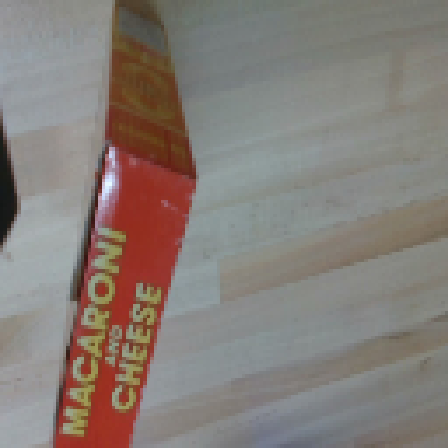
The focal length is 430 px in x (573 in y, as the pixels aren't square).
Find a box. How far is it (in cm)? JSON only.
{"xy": [127, 299], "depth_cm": 16.9}
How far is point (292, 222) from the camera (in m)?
0.382
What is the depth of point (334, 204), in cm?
38.5
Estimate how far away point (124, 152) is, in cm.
15.2
